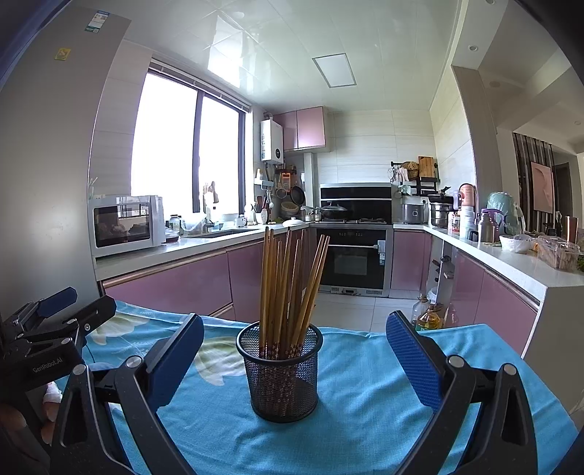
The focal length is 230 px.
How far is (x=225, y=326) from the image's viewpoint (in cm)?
40.4

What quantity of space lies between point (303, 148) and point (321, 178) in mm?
481

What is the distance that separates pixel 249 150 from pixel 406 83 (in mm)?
1931

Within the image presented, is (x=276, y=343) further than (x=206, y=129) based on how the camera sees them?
No

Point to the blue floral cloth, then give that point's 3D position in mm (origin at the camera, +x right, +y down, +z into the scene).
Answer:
(365,402), at (89, 183, 221)

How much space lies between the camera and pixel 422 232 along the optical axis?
6.555 feet

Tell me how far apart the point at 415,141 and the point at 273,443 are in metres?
3.092

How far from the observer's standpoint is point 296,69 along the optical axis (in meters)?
1.595

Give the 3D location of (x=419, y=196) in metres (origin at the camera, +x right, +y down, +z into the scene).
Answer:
(1.543, -0.690, 2.381)

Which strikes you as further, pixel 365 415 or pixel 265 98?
pixel 265 98

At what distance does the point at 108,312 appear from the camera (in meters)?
0.129

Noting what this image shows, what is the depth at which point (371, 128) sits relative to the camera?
8.125 ft

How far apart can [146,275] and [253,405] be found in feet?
2.440

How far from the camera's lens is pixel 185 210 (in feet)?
5.652

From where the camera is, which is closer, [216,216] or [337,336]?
[337,336]

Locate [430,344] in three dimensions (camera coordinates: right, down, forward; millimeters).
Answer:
(59, 39, 77)

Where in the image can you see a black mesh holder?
(282, 376)

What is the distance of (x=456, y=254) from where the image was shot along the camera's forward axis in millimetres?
1031

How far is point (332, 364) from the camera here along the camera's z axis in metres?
0.304
